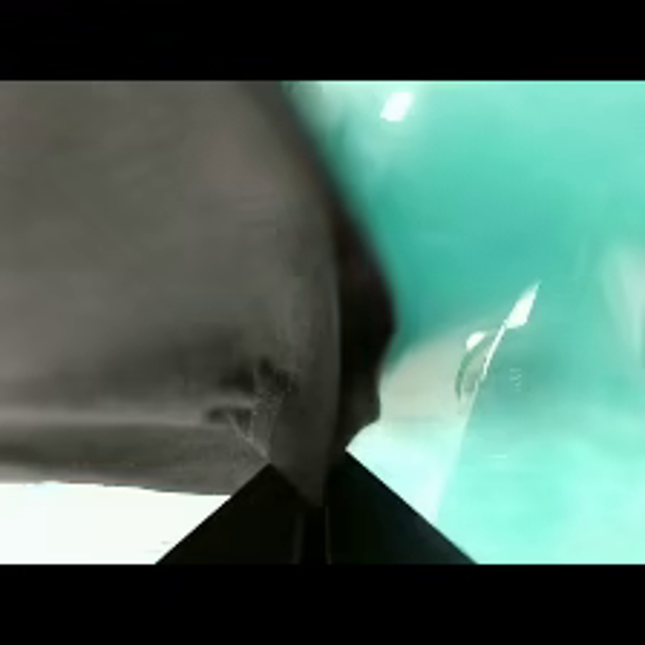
distance from the surface at [372, 490] to the surface at [234, 505]: 2.9 centimeters
the surface at [372, 490] observed depth: 13.2 centimeters
straight-line distance the surface at [450, 528] to the surface at [643, 240]: 12.2 centimeters
the surface at [450, 528] distance from lens: 21.7 centimeters
